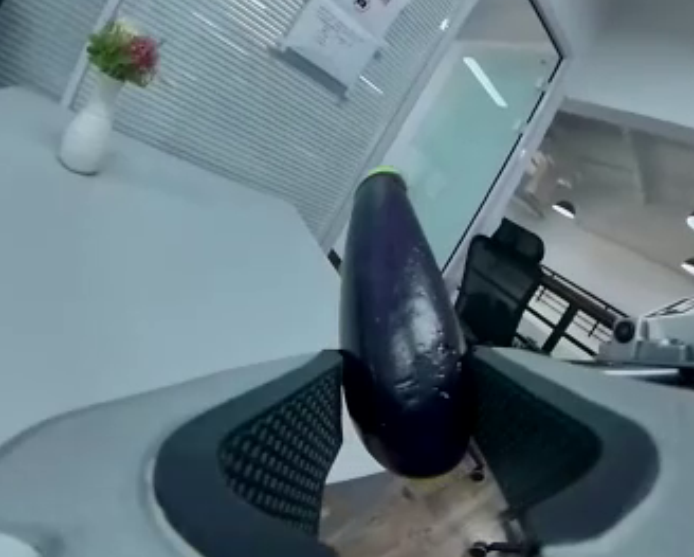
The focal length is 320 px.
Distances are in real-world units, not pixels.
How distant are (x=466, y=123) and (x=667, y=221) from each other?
15.517ft

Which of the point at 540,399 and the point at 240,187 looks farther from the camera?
the point at 240,187

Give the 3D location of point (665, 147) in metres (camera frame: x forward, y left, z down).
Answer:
(2.399, -3.768, -1.371)

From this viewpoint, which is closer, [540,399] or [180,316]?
[540,399]

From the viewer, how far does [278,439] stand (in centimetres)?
8.0

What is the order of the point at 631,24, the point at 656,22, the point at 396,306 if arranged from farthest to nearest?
the point at 631,24 > the point at 656,22 > the point at 396,306

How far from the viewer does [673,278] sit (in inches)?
142.48

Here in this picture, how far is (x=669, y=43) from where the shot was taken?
1.030 m

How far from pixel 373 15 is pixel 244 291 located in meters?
1.125

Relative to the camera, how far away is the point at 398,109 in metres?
1.260

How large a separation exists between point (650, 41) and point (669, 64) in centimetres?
28.7

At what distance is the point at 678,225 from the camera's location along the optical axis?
3.398 meters

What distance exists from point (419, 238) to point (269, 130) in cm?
117.0

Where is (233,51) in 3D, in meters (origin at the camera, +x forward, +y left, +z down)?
(0.906, 0.422, -0.732)

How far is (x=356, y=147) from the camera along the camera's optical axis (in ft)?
4.238

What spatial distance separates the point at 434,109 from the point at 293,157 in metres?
1.131

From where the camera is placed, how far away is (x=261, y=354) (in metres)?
0.477

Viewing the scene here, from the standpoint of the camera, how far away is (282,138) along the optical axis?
3.771 ft

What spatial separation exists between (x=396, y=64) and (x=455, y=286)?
1457mm

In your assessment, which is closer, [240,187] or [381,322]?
[381,322]

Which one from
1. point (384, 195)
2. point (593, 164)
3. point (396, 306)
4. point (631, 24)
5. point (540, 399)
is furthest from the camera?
point (593, 164)

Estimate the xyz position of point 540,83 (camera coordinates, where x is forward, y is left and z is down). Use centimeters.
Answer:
(163.8, -130.7, -130.5)

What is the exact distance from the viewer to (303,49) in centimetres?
97.4
